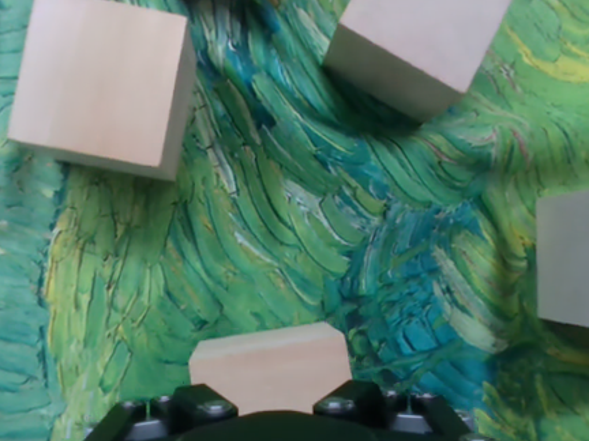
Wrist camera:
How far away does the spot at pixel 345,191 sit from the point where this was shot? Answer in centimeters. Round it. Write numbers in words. Twenty-eight centimetres.
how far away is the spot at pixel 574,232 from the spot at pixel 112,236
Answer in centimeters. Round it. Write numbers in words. Twenty-one centimetres.
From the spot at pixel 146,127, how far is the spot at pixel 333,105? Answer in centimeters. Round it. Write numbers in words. Ten centimetres.
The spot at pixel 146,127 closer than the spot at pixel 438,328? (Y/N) Y.
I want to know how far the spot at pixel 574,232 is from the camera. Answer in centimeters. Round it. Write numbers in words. Twenty-seven centimetres.
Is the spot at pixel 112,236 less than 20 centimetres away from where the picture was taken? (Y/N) N.
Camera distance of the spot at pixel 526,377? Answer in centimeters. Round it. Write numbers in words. Thirty centimetres.
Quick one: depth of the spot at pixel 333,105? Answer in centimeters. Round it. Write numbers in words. Twenty-nine centimetres.
